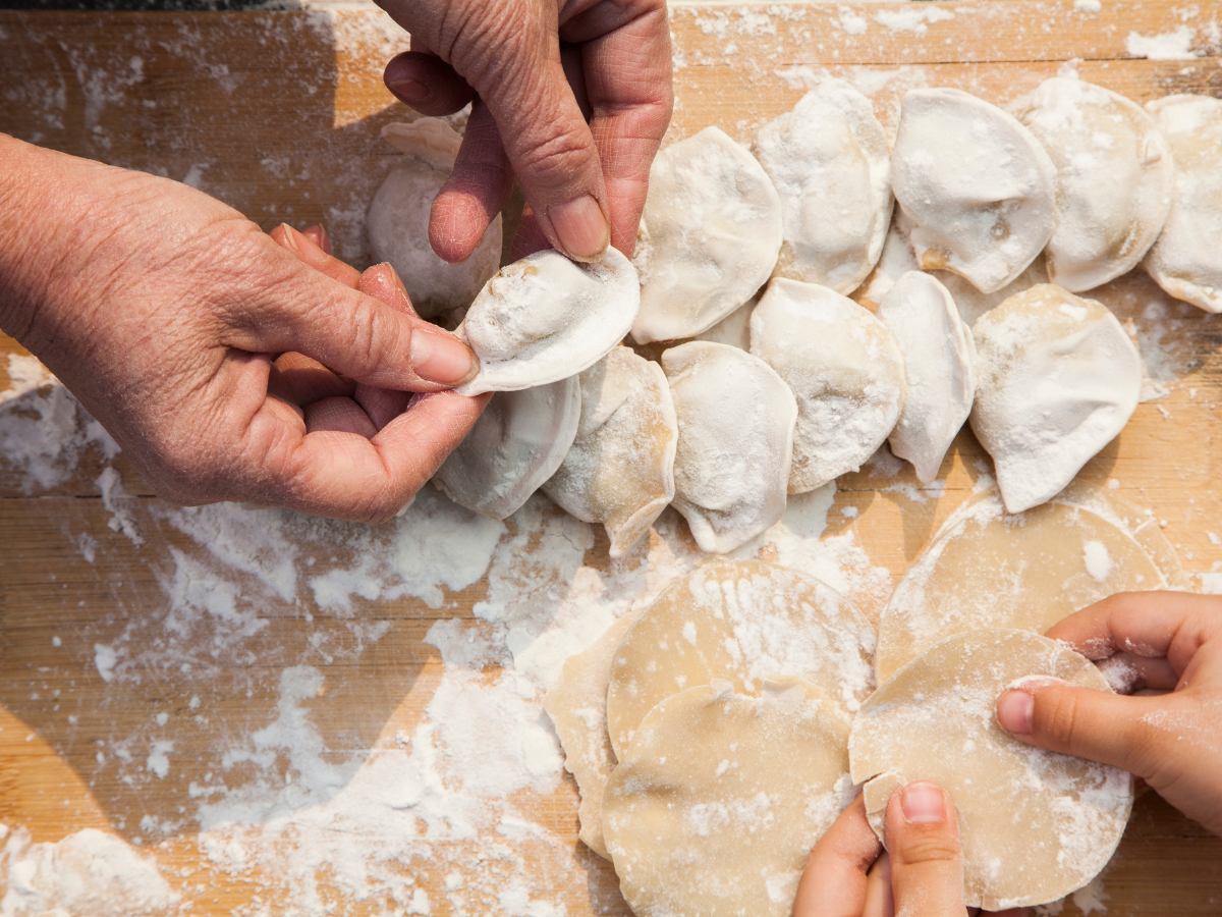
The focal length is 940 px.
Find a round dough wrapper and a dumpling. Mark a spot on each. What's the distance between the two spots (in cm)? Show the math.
Round dough wrapper: pixel (1010, 574), depth ~ 28.0 cm
Dumpling: pixel (1051, 389), depth ~ 27.5 cm
Offset across the image ~ 5.5 cm
Depth offset = 28.0 - 27.5 = 0.5 cm
Distance = sqrt(offset across the image**2 + depth offset**2) = sqrt(5.5**2 + 0.5**2) = 5.5 cm
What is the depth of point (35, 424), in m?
0.287
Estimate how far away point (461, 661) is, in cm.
28.5
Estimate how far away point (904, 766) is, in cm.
26.1
